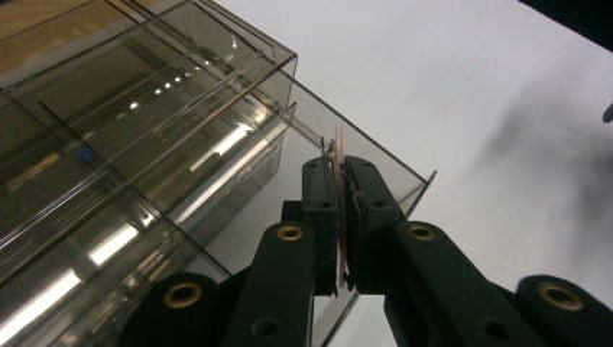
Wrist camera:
**Question:** What depth does the camera see point 469,84 at?
**Answer:** 30 cm

**Question:** closer to camera: point 537,117 or the open drawer at 404,174?
**Answer:** The open drawer at 404,174

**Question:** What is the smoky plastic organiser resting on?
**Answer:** The organiser is resting on a pale, whitish surface.

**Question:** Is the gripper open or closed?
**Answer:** The gripper is closed, or very nearly so.

**Question:** Is point 255,70 in front of point 519,266, as seen from the camera? Answer yes or no.
**Answer:** Yes

**Question:** What is the depth value of point 412,88?
**Answer:** 29 cm

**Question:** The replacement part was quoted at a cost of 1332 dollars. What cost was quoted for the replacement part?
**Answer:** 1332 dollars

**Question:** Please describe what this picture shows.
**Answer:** A black robotic gripper is positioned over the edge of a transparent, smoky plastic organiser with drawers, which rests on a pale surface.

